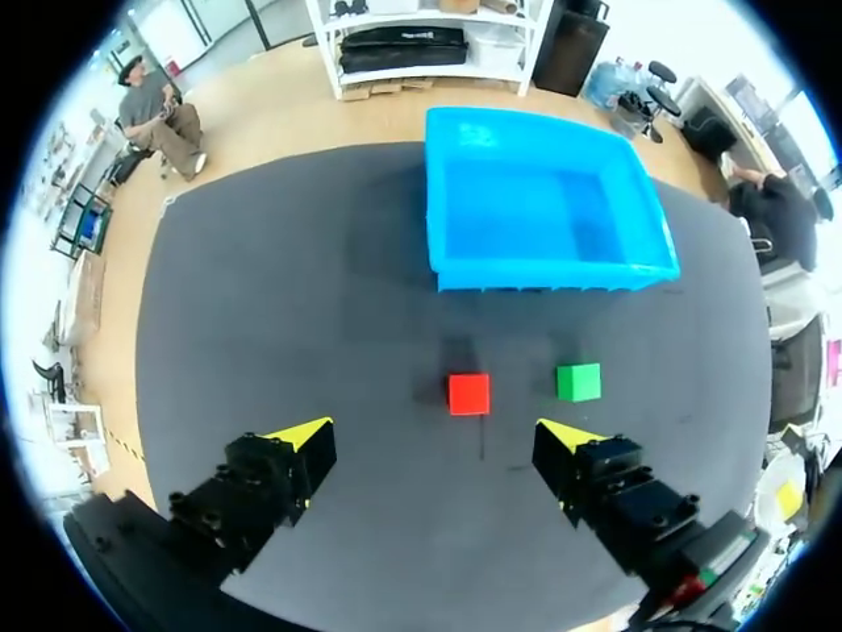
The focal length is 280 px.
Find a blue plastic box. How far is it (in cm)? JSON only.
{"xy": [542, 200], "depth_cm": 25.6}
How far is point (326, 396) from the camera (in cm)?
22.2
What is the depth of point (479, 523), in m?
0.205
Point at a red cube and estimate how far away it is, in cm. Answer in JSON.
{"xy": [469, 389], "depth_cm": 20.0}
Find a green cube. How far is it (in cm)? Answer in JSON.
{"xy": [580, 381], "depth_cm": 20.0}
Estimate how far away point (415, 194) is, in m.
0.261
